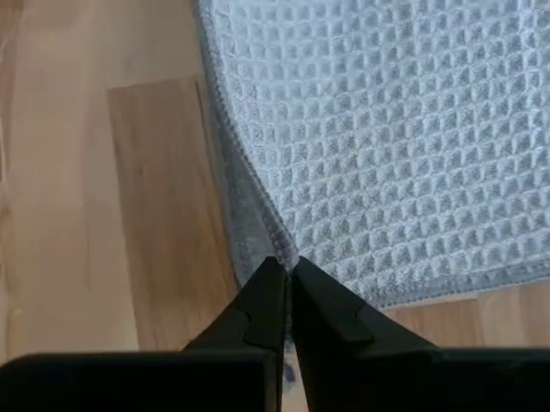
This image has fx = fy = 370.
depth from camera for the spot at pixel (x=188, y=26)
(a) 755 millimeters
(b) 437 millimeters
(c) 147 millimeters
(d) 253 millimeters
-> c
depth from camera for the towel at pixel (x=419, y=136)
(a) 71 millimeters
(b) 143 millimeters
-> b
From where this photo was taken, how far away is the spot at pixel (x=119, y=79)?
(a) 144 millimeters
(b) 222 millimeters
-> a
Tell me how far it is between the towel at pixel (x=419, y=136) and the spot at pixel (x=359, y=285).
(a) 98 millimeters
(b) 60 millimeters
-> b
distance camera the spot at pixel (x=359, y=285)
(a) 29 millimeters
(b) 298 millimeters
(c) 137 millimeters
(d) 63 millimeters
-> c
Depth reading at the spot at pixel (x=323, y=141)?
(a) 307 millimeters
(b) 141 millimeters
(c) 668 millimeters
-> b
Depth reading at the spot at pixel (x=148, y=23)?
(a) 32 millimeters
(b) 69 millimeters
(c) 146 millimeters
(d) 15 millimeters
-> c
